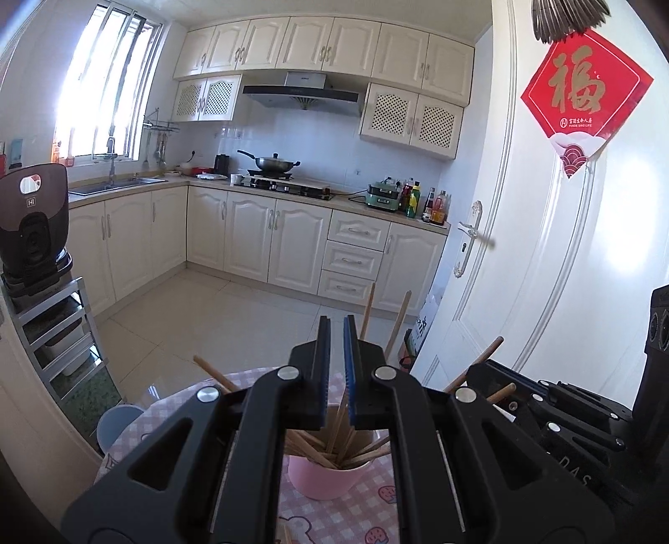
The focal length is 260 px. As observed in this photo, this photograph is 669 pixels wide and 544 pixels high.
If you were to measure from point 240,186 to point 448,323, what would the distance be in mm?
1749

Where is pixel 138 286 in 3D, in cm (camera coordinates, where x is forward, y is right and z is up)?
(142.7, -140.9, -20.5)

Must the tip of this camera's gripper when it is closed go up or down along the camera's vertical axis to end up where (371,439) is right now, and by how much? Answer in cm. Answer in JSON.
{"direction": "down", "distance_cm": 13.8}

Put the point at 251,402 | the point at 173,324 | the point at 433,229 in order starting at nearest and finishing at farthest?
1. the point at 251,402
2. the point at 173,324
3. the point at 433,229

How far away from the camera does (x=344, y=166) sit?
83.54 inches

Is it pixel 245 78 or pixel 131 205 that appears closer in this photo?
pixel 131 205

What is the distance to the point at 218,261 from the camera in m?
1.980

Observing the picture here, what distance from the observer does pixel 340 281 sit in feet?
6.193

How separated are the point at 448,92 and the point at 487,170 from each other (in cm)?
130.4

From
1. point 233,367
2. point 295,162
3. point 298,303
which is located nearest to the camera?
point 233,367

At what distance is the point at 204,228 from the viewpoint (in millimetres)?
1890

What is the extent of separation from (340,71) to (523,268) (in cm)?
178.4

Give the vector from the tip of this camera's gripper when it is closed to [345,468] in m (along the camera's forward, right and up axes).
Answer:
(0.041, 0.008, -0.150)

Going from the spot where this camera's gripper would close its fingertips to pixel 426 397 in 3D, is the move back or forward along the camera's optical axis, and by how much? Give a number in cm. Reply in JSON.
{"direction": "back", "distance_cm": 6.1}

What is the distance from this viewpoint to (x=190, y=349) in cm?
120.4

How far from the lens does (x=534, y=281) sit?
43.3 cm

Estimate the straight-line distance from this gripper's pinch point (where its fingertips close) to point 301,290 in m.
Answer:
1.860

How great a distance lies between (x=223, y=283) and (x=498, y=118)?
2.061m

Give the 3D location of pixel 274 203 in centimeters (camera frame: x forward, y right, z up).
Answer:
(175.9, -44.2, 38.3)

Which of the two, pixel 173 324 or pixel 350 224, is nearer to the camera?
pixel 173 324

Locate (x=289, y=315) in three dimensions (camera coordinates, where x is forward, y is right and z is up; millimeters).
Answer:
(1746, -325, -397)

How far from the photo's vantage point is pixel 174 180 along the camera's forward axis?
1.701 metres

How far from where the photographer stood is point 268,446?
0.155 ft

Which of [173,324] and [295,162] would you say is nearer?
[173,324]

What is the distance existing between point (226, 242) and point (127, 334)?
105.9cm

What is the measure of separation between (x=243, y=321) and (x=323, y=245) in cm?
76.0

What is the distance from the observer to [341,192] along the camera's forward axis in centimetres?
218.0
